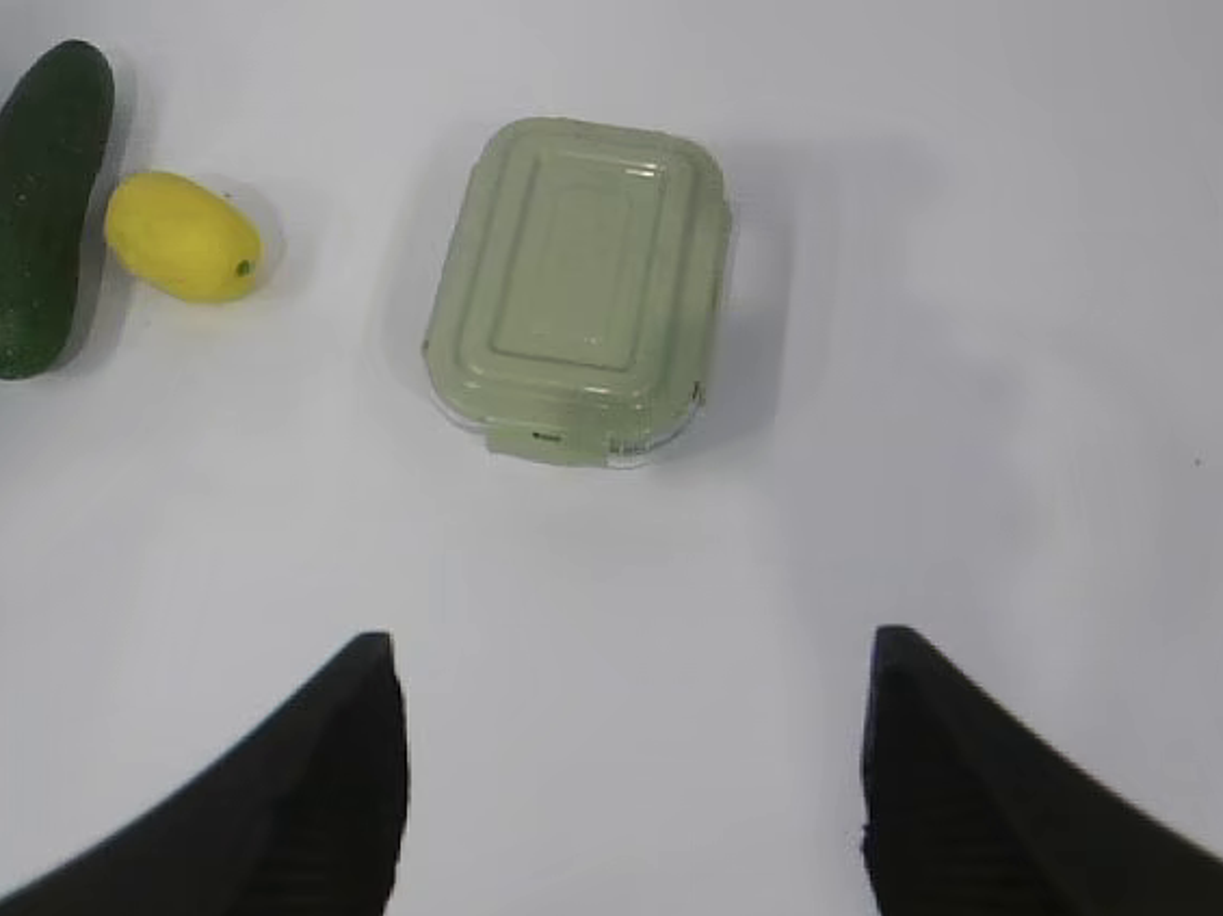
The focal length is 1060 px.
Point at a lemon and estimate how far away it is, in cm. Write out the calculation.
Pixel: (172, 232)
Opposite edges: (157, 287), (209, 192)
Size in the image = sqrt((209 - 157)^2 + (287 - 192)^2) = 108 px
Real size ≈ 4.4 cm
Depth = focal length * real size / size in the image = 1060 * 4.4 / 108 = 43.2 cm
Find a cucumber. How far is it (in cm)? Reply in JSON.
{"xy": [42, 161], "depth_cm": 45.4}
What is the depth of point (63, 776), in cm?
37.7
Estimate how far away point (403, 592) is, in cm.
40.9
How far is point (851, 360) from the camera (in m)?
0.460
